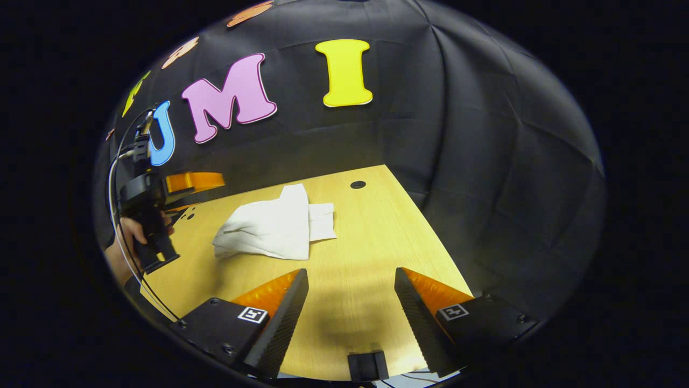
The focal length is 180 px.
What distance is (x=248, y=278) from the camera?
32.2 centimetres

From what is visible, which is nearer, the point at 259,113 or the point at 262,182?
the point at 259,113

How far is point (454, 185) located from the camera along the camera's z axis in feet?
1.891

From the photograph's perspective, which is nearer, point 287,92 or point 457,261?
point 287,92

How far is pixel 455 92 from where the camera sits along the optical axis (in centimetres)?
40.8

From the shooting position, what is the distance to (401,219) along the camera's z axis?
0.419 m

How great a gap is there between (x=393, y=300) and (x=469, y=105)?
0.676 metres

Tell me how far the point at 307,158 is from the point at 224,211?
17.39 inches

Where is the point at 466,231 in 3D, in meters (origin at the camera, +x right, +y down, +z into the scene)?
(0.528, 0.163, 0.602)

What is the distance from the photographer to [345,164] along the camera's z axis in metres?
0.675

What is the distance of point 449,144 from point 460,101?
0.656 feet

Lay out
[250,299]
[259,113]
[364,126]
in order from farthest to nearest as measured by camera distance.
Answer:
[364,126], [259,113], [250,299]

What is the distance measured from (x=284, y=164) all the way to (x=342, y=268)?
0.494 metres

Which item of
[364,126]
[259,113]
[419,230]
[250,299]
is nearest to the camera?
[250,299]

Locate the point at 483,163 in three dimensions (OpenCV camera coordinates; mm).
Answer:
(483, -137, 448)

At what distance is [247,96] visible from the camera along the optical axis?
40.3cm

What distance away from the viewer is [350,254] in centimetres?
35.6

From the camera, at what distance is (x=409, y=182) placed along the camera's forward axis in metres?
0.717

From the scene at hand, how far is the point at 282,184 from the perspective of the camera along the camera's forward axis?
69.8 cm

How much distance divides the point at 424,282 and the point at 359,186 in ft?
1.612

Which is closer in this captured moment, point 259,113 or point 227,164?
point 259,113

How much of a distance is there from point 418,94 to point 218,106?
0.710 meters

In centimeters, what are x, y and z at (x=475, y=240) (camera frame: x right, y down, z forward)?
(56.8, 20.6, 57.5)
